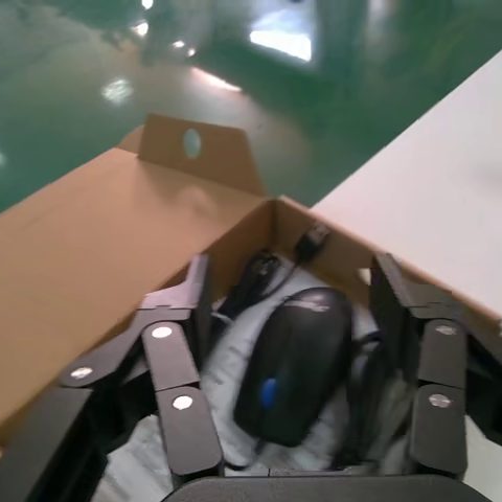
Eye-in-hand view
The true length of the mouse @ (291, 361), not its pixel size, is 10.1cm.
The estimated depth of the mouse @ (291, 361) from the camera is 26.5cm.
The estimated width of the mouse @ (291, 361) is 5.6cm.
